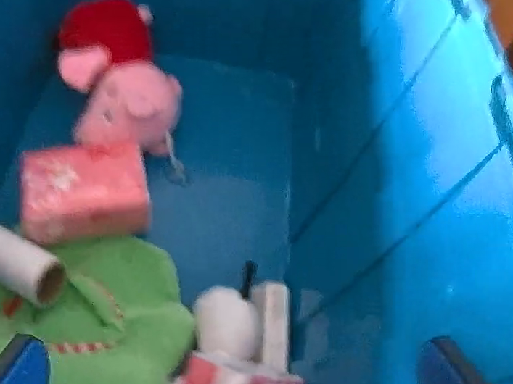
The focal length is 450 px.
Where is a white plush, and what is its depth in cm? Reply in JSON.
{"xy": [232, 319], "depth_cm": 36.1}
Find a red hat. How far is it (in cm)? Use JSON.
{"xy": [109, 29], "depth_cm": 45.2}
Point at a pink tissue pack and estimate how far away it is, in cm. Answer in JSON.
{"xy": [83, 189], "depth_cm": 38.8}
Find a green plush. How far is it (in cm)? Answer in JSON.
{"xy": [98, 330], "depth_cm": 36.0}
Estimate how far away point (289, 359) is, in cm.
36.7
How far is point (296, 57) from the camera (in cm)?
51.5
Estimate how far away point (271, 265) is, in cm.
44.0
